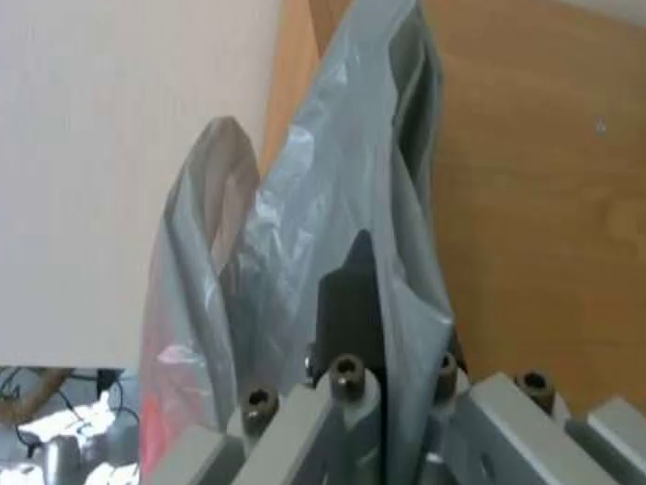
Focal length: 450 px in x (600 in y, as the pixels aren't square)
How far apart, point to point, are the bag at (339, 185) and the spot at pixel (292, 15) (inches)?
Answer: That's roughly 7.5 in.
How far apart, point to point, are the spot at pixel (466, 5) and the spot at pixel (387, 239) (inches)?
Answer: That's roughly 9.4 in.
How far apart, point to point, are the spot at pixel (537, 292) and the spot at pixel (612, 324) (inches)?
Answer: That's roughly 1.0 in.
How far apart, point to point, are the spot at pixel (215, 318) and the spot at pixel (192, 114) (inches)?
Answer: That's roughly 11.2 in.
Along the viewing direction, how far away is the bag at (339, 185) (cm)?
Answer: Its depth is about 14.4 cm.
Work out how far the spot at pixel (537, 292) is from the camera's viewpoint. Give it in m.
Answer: Depth: 0.146 m.
